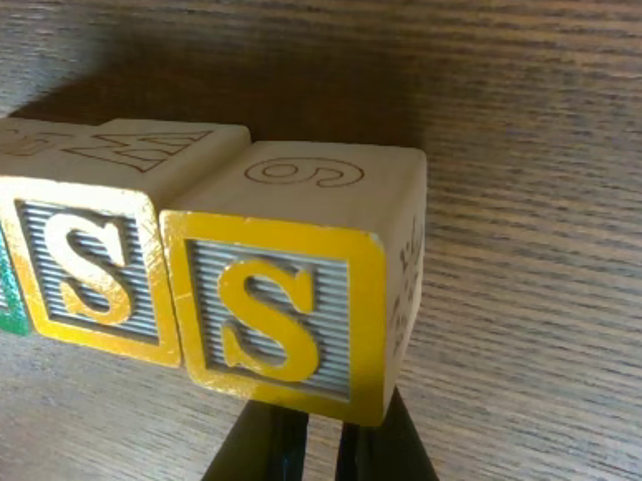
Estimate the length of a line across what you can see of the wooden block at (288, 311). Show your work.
Real size: about 4.1 cm
Endpoints: (284, 404), (296, 143)
Apparent size = sqrt((296 - 284)^2 + (404 - 143)^2) = 261 px
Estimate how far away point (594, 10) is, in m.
0.071
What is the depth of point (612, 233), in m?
0.081
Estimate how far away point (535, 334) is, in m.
0.093
